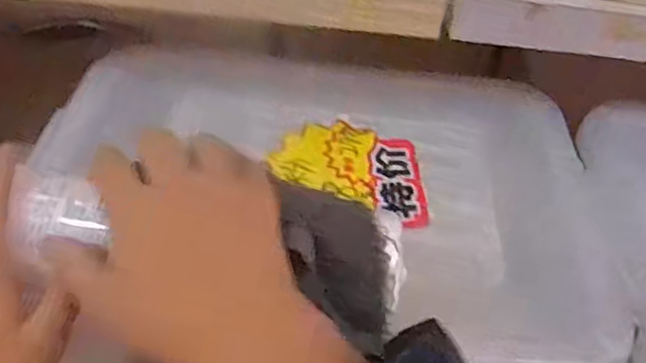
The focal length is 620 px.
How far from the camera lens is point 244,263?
0.979 ft

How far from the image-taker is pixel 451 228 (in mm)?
440

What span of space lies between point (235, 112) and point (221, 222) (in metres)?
0.24

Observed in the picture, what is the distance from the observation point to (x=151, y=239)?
0.952 ft

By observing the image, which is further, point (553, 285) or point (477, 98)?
point (477, 98)

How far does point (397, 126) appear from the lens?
52.2 cm

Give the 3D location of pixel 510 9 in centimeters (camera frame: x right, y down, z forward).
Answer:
(14.3, -13.1, 45.9)

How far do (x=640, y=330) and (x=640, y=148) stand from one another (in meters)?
0.15

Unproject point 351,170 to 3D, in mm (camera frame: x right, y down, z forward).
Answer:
(23, -9, 478)

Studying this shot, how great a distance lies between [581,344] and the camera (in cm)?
38.8

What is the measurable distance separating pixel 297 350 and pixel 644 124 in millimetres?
396

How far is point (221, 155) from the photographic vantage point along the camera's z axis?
34.1 cm

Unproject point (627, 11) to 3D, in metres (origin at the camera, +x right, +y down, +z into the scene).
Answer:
(0.231, -0.129, 0.449)

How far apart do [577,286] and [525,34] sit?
19.6cm

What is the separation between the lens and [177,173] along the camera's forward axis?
0.31m

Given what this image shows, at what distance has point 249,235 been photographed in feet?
1.00

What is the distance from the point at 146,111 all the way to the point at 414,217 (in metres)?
0.24

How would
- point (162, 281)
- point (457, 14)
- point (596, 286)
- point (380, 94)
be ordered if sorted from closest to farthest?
1. point (162, 281)
2. point (596, 286)
3. point (457, 14)
4. point (380, 94)

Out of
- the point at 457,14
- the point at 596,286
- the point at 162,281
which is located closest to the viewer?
the point at 162,281

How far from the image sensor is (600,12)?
1.483ft

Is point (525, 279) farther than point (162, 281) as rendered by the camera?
Yes

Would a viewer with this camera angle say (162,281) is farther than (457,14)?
No

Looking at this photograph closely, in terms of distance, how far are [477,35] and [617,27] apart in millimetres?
106
